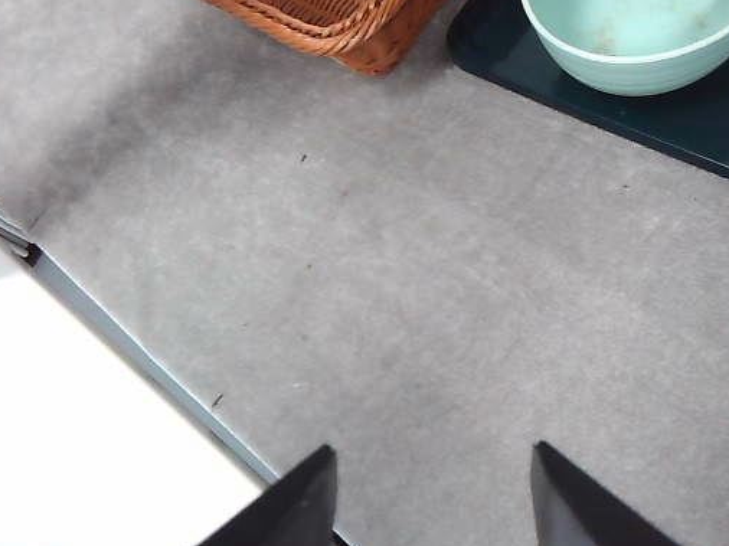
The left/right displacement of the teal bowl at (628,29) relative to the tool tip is 11.0 cm right.
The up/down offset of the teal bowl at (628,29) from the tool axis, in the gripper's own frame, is 8.6 cm up.
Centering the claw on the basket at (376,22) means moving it 2.9 cm left and 8.9 cm up.
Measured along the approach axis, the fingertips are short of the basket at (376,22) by 27.3 cm.
